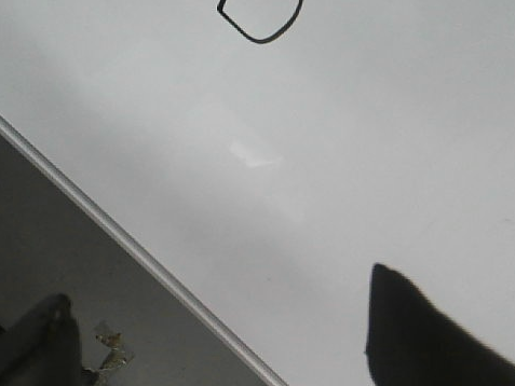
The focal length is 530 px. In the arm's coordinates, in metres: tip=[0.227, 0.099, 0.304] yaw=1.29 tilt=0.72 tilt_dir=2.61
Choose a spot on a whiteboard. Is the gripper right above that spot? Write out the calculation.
Whiteboard: pixel (389, 134)
Going straight down, the gripper lands at: (119, 368)
Offset right in the picture ≈ 0.138 m
Offset up in the picture ≈ 0.127 m
Picture right, in the arm's axes = (cos(yaw), sin(yaw)) = (cos(1.29), sin(1.29)) = (0.277, 0.961)
Picture up, in the arm's axes = (-sin(yaw), cos(yaw)) = (-0.961, 0.277)
Move = offset right × picture right + offset up × picture up = 0.138 × (0.277, 0.961) + 0.127 × (-0.961, 0.277) = (-0.084, 0.168) m
Target = tip + move = (0.227, 0.099) + (-0.084, 0.168) = (0.143, 0.267) m
Distance to move = √((-0.084)² + 0.168²) = 0.188 m
Lined up (within 0.02 m)? 0.188 ≥ 0.02, so no
